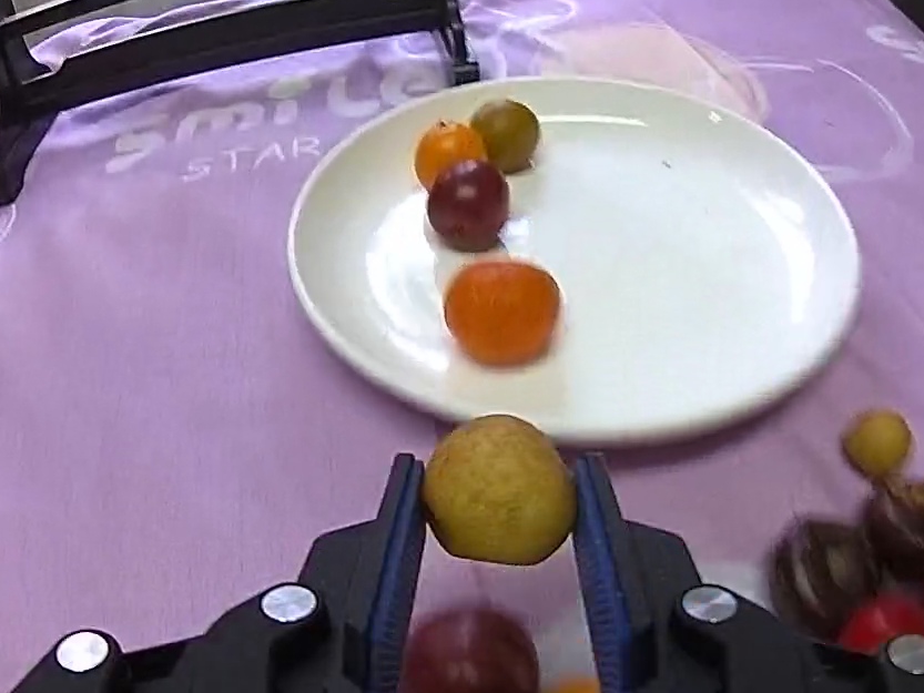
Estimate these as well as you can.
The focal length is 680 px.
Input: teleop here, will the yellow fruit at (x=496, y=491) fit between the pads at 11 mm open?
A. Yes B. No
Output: B
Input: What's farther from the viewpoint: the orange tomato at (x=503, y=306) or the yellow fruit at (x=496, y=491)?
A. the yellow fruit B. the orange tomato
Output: B
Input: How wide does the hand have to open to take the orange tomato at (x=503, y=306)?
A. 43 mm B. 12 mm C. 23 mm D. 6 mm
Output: A
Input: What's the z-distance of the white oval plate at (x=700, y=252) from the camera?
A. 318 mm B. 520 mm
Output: A
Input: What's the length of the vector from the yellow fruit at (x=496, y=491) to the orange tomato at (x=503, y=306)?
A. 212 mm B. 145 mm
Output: B
